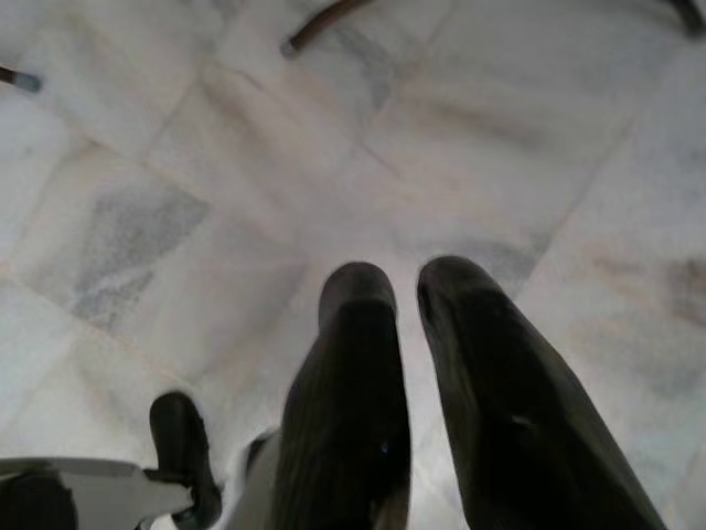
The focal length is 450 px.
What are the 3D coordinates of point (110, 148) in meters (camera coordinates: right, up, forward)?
(-0.379, 0.176, 0.696)

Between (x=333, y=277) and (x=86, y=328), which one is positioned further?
(x=86, y=328)

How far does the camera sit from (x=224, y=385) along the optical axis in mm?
652

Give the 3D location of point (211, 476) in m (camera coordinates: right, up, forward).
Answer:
(-0.193, -0.294, 0.605)

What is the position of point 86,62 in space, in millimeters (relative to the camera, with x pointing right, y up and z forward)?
(-430, 321, 718)

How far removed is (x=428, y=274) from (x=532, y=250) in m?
0.615

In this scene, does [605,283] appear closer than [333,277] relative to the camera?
No

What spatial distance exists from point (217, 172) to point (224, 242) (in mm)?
109

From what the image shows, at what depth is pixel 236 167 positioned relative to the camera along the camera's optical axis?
2.248 feet

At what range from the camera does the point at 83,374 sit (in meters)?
0.661

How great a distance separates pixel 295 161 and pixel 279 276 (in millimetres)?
177

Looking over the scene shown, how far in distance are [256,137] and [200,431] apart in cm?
44.4

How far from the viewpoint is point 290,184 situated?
26.73 inches

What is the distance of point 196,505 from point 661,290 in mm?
704

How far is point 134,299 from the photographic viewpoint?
0.670m

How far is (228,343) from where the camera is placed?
658mm

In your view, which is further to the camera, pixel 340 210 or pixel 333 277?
pixel 340 210

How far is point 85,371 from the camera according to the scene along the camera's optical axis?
66.2 cm

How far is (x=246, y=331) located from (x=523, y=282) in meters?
0.413

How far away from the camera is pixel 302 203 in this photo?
675mm

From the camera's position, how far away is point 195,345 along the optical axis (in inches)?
25.99
